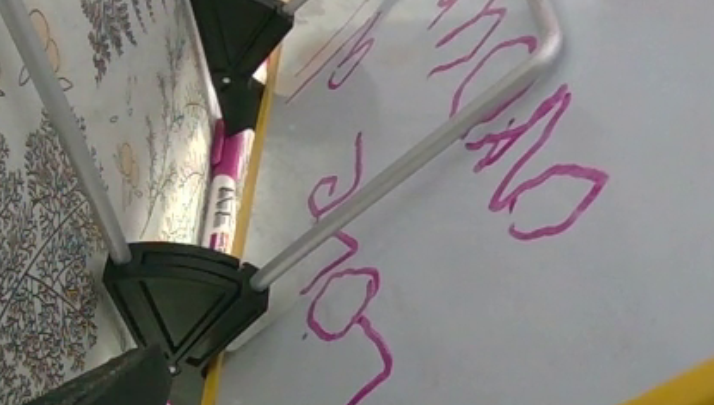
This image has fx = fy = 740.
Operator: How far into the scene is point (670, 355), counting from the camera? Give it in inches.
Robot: It's roughly 3.9 in from the lens.
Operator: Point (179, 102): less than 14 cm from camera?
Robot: nope
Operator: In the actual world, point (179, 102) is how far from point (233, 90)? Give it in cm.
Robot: Approximately 4.0 cm.
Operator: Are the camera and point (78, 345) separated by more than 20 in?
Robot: nope
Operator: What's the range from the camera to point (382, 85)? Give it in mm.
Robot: About 227 mm from the camera.
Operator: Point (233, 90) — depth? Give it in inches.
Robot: It's roughly 12.9 in from the lens.
